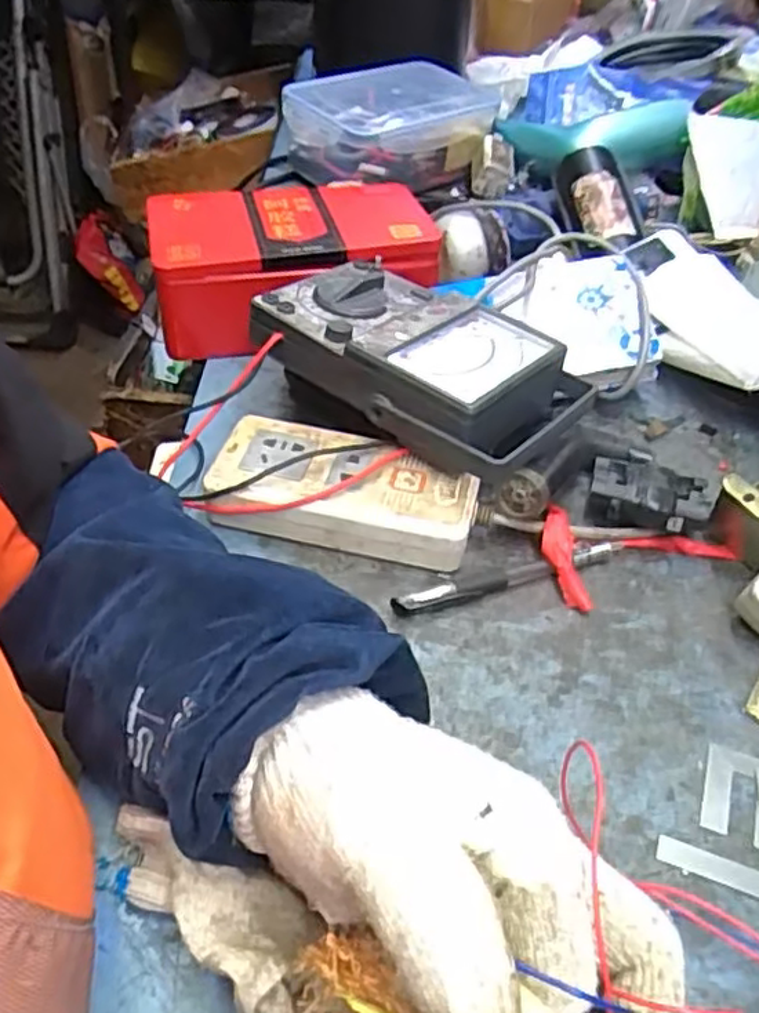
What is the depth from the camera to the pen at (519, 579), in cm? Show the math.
Edges: (392, 610), (623, 547)
True size across the view ≈ 12.9 cm
Apparent size = √((623 − 392)² + (610 − 547)²) = 239 px
Focal length ≈ 810 px
Depth = focal length × true size ÷ apparent size = 810 × 12.9 ÷ 239 = 43.7 cm
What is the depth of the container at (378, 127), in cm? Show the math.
Edges: (281, 116), (497, 116)
True size across the view ≈ 21.9 cm
Apparent size = 497 − 281 = 216 px
Depth = focal length × true size ÷ apparent size = 810 × 21.9 ÷ 216 = 82.1 cm
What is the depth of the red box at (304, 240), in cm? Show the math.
Edges: (153, 276), (439, 253)
True size across the view ≈ 21.7 cm
Apparent size = √((439 − 153)² + (276 − 253)²) = 287 px
Depth = focal length × true size ÷ apparent size = 810 × 21.7 ÷ 287 = 61.2 cm
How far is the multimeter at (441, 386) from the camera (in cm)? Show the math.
Edges: (264, 293), (561, 442)
True size across the view ≈ 20.3 cm
Apparent size = √((561 − 264)² + (442 − 293)²) = 332 px
Depth = focal length × true size ÷ apparent size = 810 × 20.3 ÷ 332 = 49.5 cm
